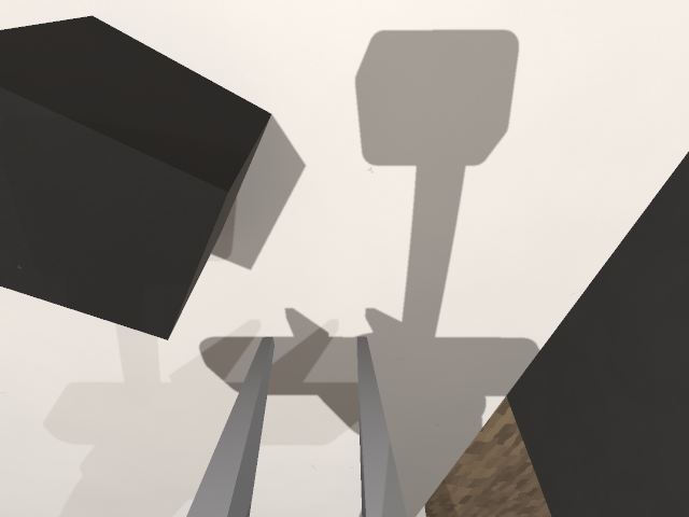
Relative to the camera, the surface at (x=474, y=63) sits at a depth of 4 in.
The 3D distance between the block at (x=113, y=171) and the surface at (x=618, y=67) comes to 5 in.
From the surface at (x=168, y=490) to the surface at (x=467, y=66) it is 12 in.
